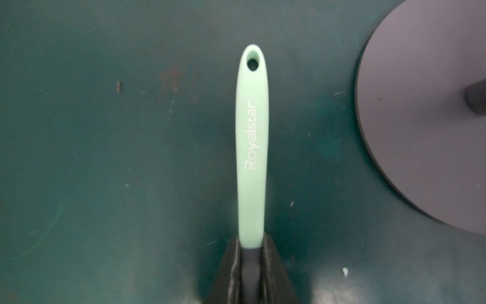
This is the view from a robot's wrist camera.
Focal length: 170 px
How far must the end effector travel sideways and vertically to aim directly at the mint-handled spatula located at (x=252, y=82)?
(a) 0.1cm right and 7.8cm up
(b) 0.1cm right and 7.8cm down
(a)
